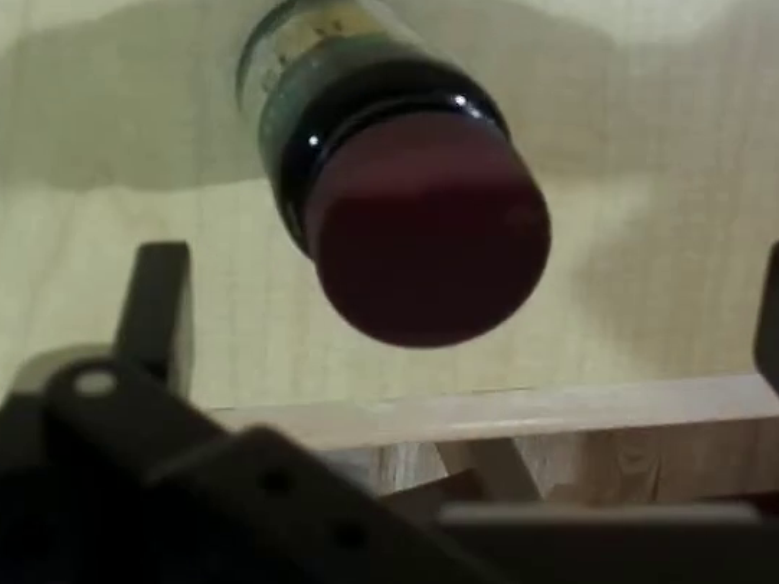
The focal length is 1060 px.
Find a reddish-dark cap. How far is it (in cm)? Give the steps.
Location: (428, 230)
Edge pixels: (320, 282), (531, 177)
Span in the image = √((531 − 320)² + (282 − 177)²) = 236 px
True span ≈ 4.0 cm
Depth = focal length × true span ÷ span in the image = 1060 × 4.0 ÷ 236 = 18.0 cm
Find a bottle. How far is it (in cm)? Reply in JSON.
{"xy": [402, 180], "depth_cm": 17.4}
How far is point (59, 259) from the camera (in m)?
0.271
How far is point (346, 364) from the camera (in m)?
0.296
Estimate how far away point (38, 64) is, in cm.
25.1
